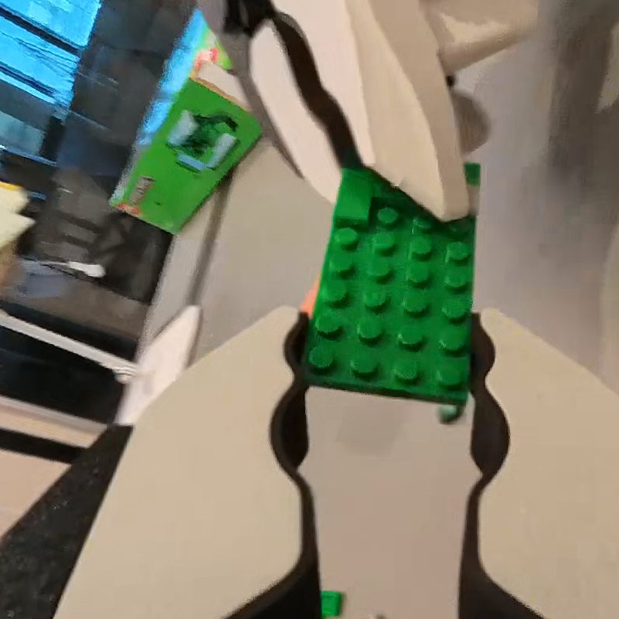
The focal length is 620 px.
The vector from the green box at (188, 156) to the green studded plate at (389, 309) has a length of 53.8 cm.
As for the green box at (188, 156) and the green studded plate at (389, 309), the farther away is the green box.
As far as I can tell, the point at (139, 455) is 9.0 cm from the camera.
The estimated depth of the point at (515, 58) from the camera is 24.6 cm.
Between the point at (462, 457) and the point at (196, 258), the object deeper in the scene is the point at (196, 258).
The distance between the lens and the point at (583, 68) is 20.5 cm.
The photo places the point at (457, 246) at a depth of 13.4 cm.
